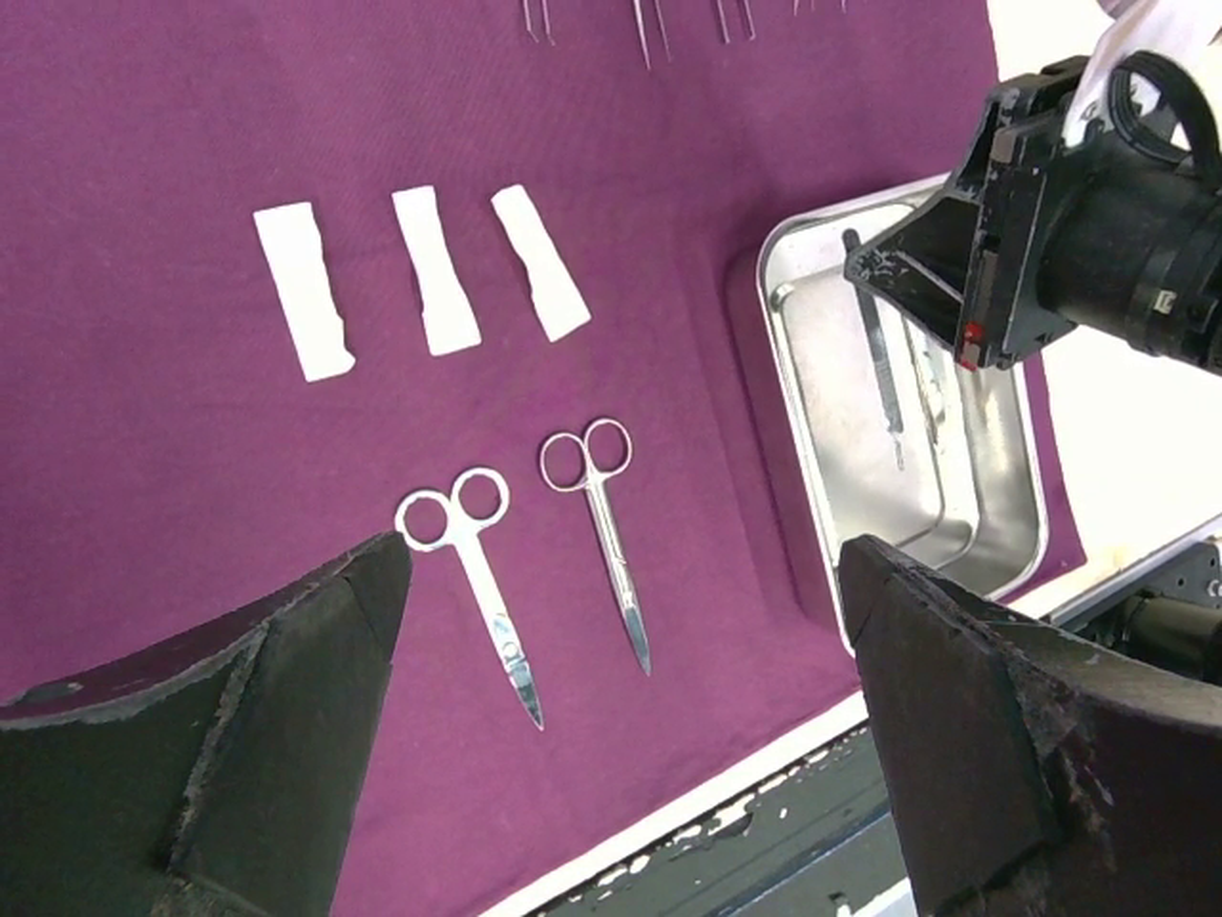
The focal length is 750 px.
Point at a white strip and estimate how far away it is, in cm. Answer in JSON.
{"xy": [287, 228], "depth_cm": 30.4}
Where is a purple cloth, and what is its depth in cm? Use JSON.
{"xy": [180, 476], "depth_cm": 30.0}
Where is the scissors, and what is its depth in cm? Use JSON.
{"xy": [461, 533], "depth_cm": 34.8}
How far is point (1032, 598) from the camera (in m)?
0.51
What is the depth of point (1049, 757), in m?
0.08
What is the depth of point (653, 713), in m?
0.40
